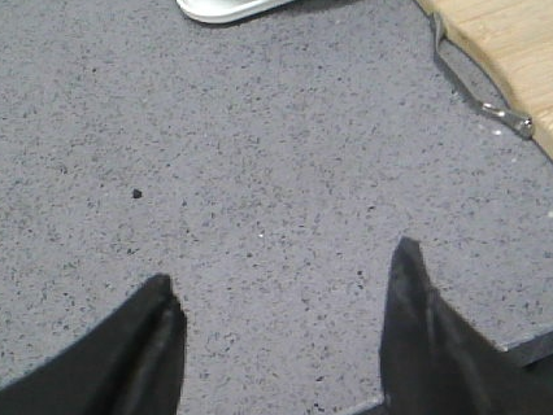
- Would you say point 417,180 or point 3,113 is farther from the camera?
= point 3,113
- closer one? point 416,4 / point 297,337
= point 297,337
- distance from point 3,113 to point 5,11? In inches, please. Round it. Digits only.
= 5
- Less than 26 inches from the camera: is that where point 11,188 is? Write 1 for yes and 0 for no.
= 1
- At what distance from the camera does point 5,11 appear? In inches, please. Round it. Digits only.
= 20
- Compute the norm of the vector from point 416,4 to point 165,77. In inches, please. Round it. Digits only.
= 7
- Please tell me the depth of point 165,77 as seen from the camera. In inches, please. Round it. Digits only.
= 17
